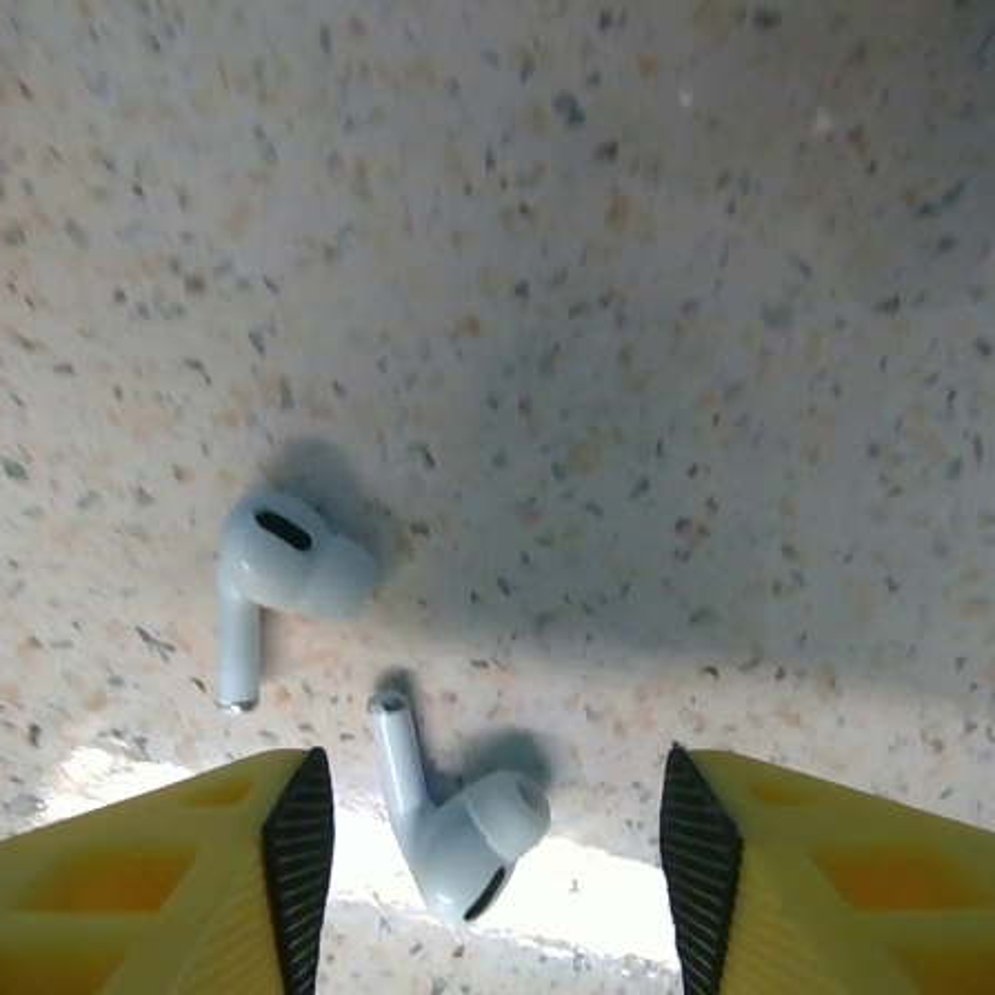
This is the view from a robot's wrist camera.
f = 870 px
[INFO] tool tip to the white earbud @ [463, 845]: 1.7 inches
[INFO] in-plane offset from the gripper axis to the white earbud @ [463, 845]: 0.2 inches left and 1.4 inches down
